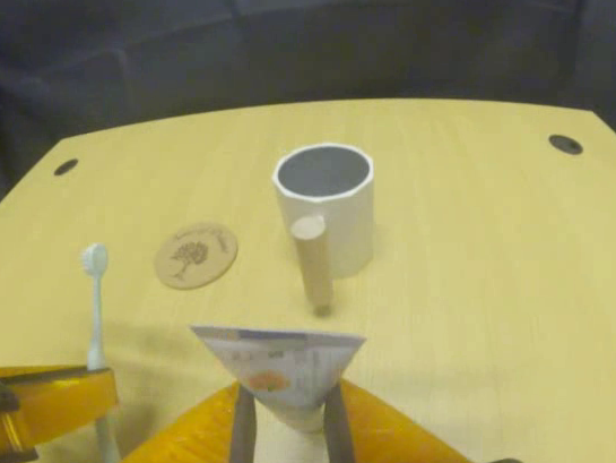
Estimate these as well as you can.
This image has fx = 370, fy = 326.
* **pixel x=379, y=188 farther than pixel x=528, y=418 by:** 23 centimetres
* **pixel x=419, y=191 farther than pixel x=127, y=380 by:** 14 centimetres
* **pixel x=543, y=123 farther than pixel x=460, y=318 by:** 22 centimetres
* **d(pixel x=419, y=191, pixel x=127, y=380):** 37 centimetres
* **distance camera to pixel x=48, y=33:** 55 centimetres
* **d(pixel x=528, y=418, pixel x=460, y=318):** 11 centimetres
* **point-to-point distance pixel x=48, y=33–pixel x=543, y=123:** 104 centimetres
